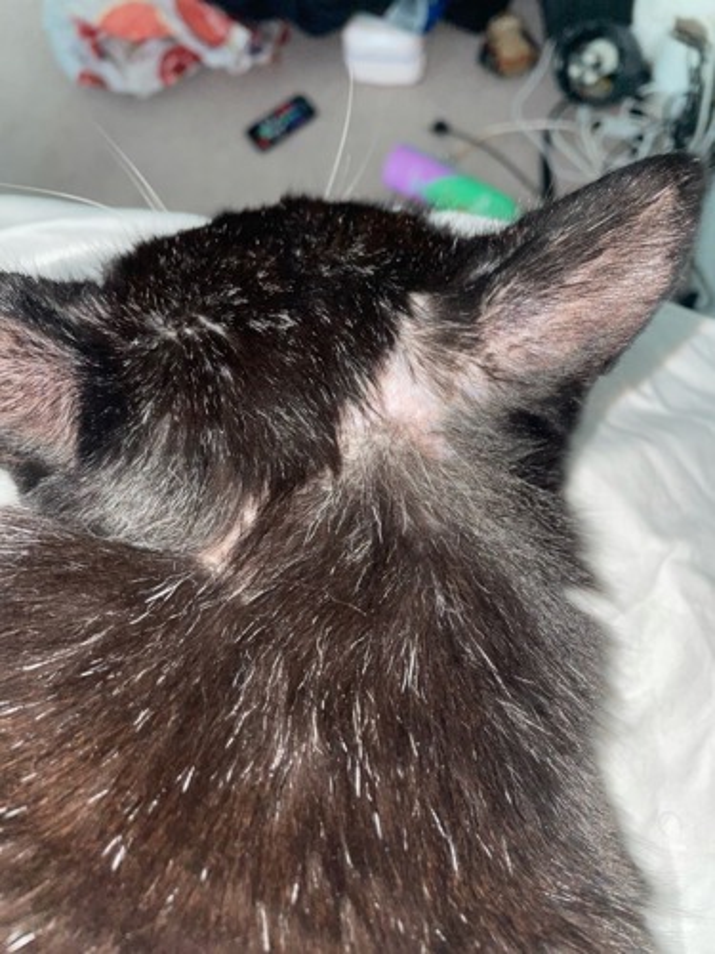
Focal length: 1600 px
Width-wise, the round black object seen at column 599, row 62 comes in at eight centimetres.
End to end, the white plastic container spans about eight centimetres.
